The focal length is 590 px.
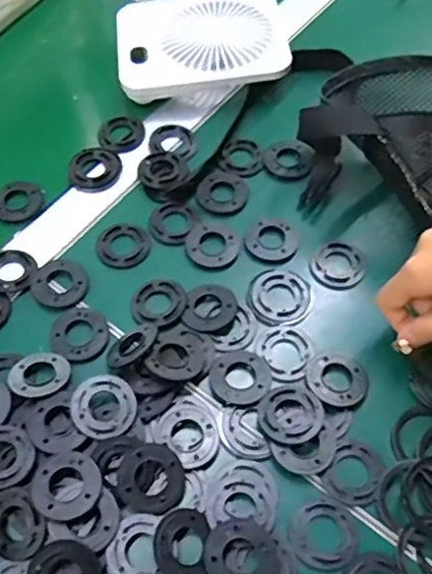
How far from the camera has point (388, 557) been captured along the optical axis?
375mm

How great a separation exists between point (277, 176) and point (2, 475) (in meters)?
0.33

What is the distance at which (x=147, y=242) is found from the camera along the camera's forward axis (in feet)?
1.64

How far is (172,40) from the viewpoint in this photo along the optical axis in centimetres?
58.8

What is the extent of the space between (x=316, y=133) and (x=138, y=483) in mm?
299

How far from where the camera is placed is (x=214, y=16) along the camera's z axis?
60.6cm

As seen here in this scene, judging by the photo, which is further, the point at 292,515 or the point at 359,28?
the point at 359,28

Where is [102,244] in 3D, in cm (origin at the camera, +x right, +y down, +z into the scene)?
(-9.5, -3.6, 49.8)

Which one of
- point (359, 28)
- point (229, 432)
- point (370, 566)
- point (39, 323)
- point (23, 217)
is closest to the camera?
point (370, 566)

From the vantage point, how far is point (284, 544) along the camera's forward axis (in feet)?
1.24

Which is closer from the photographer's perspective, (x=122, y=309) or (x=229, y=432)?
(x=229, y=432)

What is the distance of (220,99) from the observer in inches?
23.22

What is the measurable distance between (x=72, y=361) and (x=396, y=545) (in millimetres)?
255

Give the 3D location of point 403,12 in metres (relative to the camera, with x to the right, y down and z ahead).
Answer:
(0.214, -0.314, 0.694)

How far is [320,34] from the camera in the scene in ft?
2.42

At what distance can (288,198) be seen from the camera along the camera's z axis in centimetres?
52.3

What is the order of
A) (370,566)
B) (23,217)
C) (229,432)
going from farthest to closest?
(23,217)
(229,432)
(370,566)

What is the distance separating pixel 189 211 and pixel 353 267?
5.74 inches

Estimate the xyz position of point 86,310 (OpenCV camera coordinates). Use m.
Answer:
(-0.102, 0.018, 0.461)

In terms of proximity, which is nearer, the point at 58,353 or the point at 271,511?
the point at 271,511

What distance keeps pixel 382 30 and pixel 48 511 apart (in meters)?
0.64

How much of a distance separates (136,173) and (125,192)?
0.02 meters

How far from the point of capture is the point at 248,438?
417 mm
